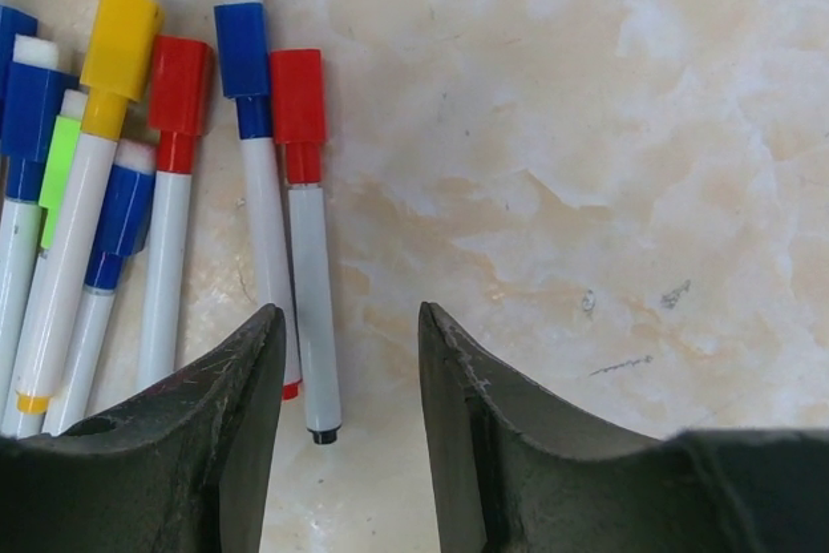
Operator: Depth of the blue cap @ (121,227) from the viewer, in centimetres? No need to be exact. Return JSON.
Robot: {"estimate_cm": 15}
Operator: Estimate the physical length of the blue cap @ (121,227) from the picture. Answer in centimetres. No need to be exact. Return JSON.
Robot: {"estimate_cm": 3}
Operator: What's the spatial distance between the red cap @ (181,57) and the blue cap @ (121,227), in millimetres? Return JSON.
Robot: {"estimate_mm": 46}
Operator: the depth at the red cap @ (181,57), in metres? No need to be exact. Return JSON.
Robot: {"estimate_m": 0.14}
